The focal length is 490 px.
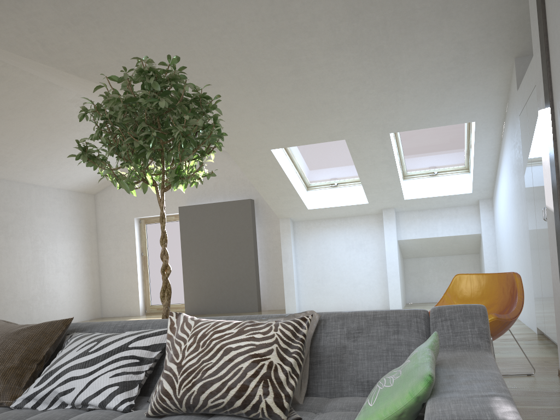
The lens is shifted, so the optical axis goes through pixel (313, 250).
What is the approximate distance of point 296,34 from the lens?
4.81m

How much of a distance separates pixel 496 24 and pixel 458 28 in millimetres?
354

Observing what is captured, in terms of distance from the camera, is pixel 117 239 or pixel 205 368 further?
pixel 117 239

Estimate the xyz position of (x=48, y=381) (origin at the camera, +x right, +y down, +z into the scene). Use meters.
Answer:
(-1.00, 0.50, 1.83)

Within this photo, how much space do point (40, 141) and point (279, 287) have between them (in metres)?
4.93

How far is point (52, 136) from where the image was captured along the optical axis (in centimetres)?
811

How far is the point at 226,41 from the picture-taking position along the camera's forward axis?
493 centimetres

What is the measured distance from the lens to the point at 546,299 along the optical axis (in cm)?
436

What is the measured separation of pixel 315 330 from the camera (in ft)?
6.18

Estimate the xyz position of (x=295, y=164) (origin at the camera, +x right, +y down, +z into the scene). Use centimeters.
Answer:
(-29, -135, 770)

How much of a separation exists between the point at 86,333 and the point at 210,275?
25.8 ft

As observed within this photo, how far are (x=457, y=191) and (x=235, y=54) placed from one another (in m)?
4.21

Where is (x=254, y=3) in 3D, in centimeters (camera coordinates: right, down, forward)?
(-55, -229, 449)

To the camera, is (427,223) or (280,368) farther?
(427,223)

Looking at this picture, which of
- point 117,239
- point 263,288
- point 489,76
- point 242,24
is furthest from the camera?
point 117,239

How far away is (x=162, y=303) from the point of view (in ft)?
8.47

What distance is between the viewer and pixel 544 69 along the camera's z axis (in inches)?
117

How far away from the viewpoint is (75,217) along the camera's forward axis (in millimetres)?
10322

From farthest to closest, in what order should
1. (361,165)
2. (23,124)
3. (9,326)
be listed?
(23,124) → (361,165) → (9,326)

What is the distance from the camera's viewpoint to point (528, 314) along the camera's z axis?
5.41 metres

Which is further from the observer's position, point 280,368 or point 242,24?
point 242,24

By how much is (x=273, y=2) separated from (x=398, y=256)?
4.80m

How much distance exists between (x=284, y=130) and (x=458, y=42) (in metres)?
2.38
